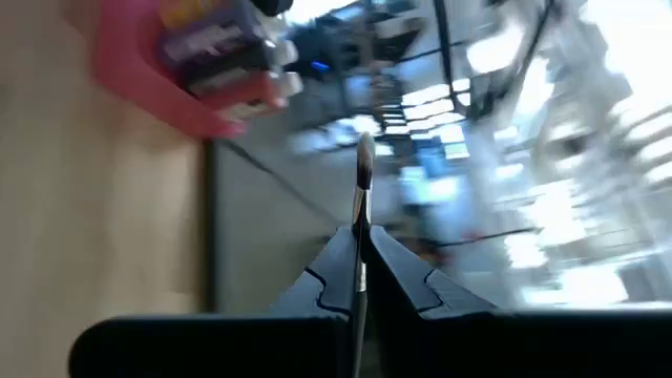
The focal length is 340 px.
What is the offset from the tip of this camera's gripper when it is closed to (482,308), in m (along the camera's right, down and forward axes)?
(0.015, 0.002, -0.051)

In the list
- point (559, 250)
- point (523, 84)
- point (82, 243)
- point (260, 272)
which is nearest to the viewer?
point (82, 243)

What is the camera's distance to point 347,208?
4165 mm

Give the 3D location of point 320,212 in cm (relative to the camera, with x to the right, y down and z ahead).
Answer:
(-12.8, 26.1, 332.8)

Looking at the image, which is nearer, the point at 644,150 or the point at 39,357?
the point at 39,357

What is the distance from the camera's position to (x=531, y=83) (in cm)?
343.0

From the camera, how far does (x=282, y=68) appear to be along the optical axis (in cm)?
44.9

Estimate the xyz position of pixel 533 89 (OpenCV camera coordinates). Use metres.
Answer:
(2.022, -0.969, 3.425)

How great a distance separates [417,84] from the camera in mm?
3773

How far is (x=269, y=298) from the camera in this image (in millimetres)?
2087

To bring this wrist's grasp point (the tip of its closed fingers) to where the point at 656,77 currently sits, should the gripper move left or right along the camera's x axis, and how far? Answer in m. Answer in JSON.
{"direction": "right", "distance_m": 2.503}

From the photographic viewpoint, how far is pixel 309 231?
9.641 ft

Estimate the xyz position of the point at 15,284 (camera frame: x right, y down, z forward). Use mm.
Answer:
(-226, 70, 240)

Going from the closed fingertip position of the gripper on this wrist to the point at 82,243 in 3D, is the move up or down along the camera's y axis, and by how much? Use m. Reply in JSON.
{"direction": "down", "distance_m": 0.031}

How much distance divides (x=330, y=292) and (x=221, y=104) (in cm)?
41.4

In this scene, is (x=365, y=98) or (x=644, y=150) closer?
(x=644, y=150)

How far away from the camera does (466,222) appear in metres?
3.55

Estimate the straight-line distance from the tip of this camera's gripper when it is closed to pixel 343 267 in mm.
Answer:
33

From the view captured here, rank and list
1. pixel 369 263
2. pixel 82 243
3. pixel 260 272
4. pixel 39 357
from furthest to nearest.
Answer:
pixel 260 272 → pixel 82 243 → pixel 39 357 → pixel 369 263

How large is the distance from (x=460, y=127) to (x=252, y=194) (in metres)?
2.50

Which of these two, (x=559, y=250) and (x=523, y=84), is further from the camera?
(x=523, y=84)

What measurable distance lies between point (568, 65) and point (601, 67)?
258 mm

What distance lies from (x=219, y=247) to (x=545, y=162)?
12.148 ft

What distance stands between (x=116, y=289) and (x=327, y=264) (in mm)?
312

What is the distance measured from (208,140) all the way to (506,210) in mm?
3615

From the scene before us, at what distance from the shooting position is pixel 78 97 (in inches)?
12.65

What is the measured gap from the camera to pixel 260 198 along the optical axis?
229.8 centimetres
